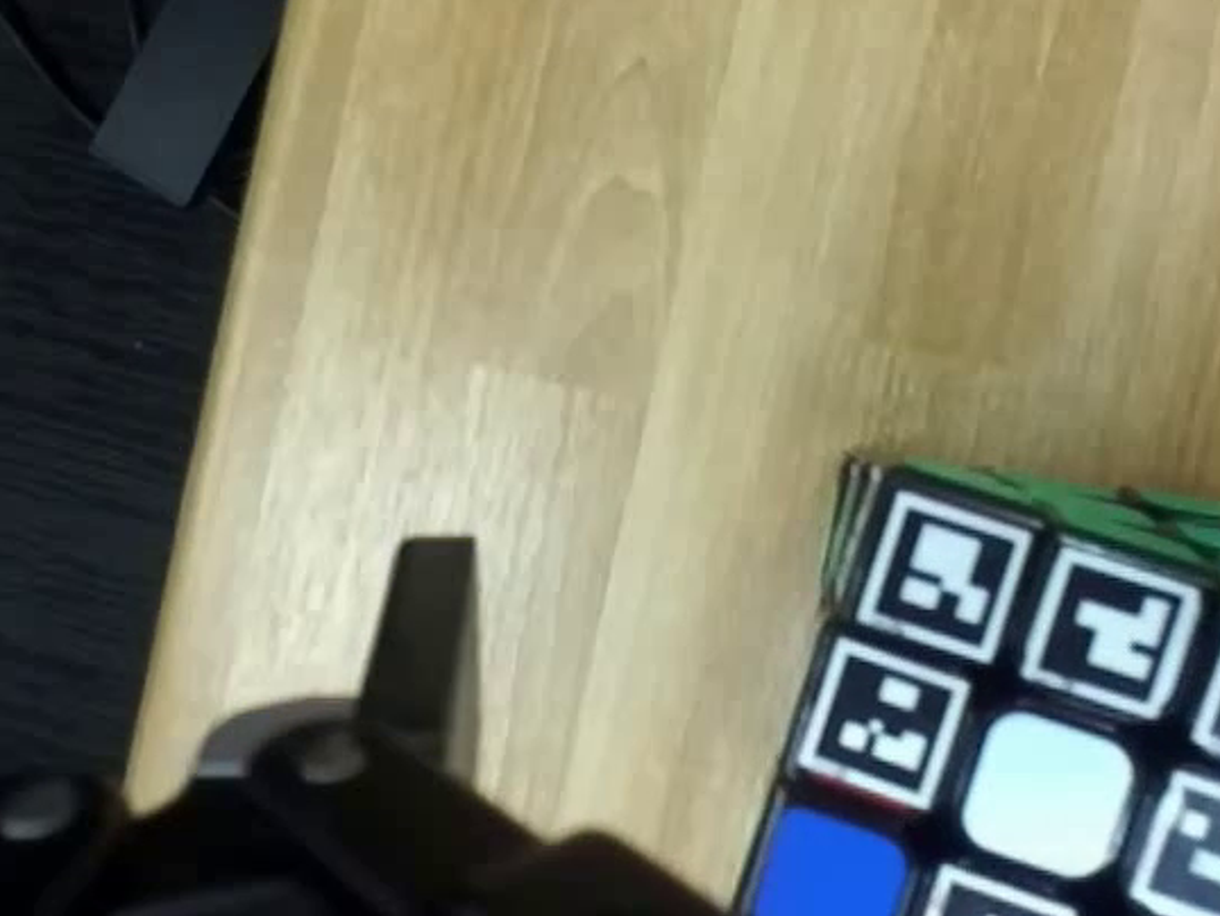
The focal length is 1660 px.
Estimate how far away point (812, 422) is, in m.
0.226
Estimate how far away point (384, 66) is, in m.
0.230
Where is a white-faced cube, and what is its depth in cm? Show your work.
Position in the image: (890, 701)
Endpoints: (813, 700), (951, 747)
Apparent span = sqrt((951 - 813)^2 + (747 - 700)^2) = 146 px
Actual span: about 1.3 cm
Distance from the camera = focal length * actual span / apparent span = 1660 * 1.3 / 146 = 14.8 cm
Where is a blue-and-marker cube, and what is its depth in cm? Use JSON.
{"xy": [1080, 717], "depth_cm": 15.2}
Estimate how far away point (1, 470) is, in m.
1.013
